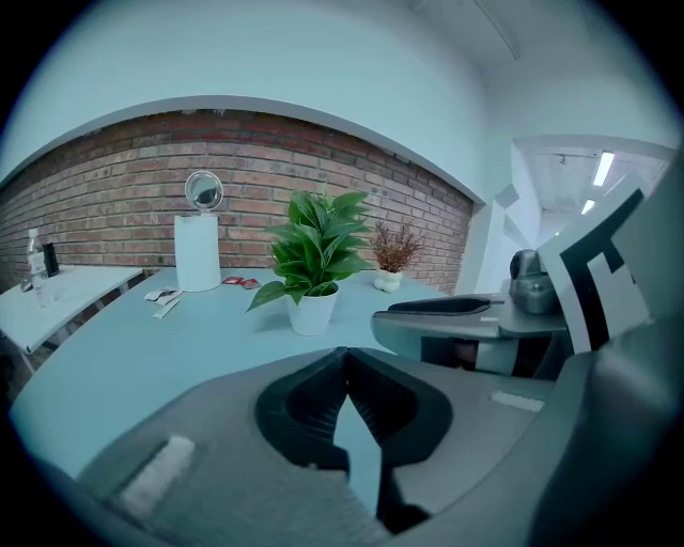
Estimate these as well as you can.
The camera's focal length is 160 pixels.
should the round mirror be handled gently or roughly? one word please gently
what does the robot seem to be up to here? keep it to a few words possibly reaching toward items on a table
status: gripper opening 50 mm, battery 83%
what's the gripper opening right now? 50 mm
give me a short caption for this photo robot gripper facing a tabletop by a brick wall
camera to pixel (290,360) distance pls Approx. 8.1 cm.
